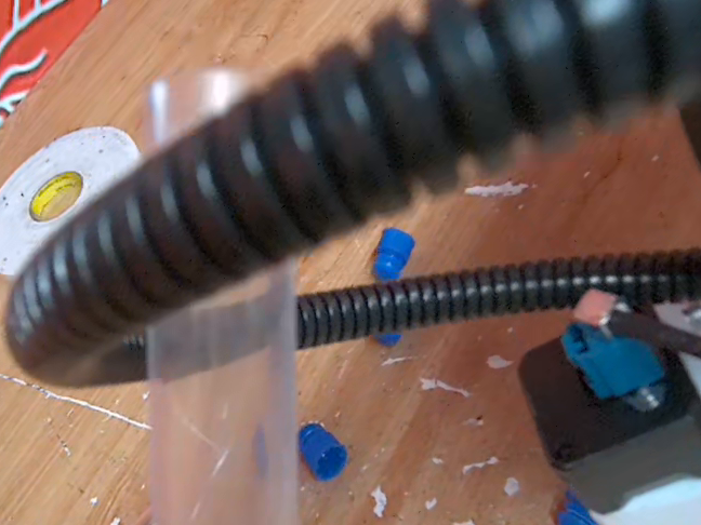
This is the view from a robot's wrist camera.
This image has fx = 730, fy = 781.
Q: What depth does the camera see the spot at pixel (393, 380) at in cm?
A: 31.4 centimeters.
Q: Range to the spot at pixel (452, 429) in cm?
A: 29.2 centimeters.
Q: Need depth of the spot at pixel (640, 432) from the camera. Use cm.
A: 15.9 centimeters.
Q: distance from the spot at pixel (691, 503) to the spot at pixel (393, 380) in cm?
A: 15.4 centimeters.
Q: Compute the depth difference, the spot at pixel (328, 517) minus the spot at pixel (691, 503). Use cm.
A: 11.0 centimeters.
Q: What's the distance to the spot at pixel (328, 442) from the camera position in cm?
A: 29.3 centimeters.
